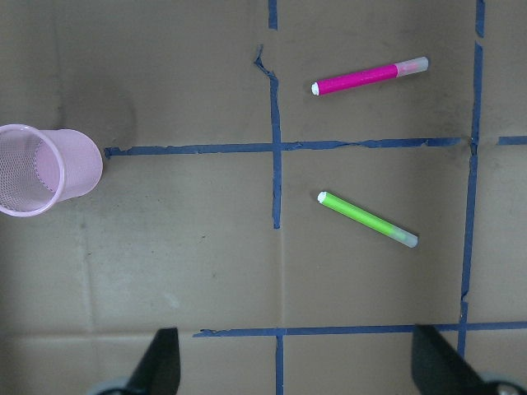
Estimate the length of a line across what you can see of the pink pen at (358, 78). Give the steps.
Physical size ≈ 13.7 cm
Opposite edges: (311, 89), (428, 63)
Apparent size = √((428 - 311)² + (89 - 63)²) = 120 px
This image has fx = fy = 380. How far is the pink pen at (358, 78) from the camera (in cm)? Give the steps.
Distance from the camera = focal length × physical size / apparent size = 380 × 13.7 / 120 = 43.4 cm
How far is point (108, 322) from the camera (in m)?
0.495
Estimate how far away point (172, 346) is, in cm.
13.3
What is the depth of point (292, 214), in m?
0.472
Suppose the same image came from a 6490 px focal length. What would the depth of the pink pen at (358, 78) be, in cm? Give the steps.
Distance from the camera = focal length × physical size / apparent size = 6490 × 13.7 / 120 = 740.9 cm
